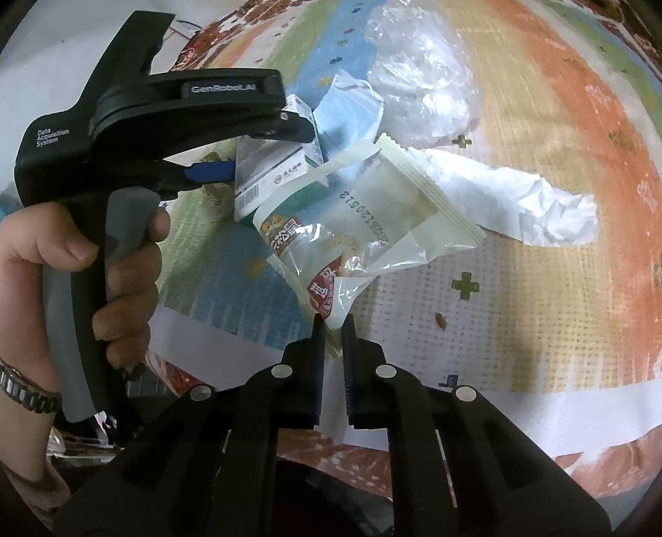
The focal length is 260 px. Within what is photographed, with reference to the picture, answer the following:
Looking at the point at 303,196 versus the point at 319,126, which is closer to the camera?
the point at 303,196

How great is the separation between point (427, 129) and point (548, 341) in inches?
5.98

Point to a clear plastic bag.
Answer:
[422, 75]

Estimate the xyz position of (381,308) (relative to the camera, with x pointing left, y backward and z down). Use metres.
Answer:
(-0.028, -0.144, 0.022)

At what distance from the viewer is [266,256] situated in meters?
0.190

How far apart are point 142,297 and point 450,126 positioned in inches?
8.28

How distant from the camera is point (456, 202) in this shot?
0.144 metres

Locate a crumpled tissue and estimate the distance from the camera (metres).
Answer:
(516, 198), 0.124 metres

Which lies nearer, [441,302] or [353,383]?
[353,383]

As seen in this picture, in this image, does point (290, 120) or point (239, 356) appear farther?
point (239, 356)

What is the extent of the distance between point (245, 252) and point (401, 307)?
0.128 meters

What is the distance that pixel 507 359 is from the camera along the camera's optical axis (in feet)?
0.354

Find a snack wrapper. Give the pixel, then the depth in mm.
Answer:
[359, 211], 125 mm

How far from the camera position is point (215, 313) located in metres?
0.193

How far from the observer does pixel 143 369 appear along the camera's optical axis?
0.634 m

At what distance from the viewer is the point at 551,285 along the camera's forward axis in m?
0.109

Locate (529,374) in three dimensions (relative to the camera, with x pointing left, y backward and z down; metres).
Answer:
(-0.104, -0.099, 0.057)

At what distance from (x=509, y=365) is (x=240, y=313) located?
0.177 m

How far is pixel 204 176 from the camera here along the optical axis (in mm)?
179

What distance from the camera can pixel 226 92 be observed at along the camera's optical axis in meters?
0.082
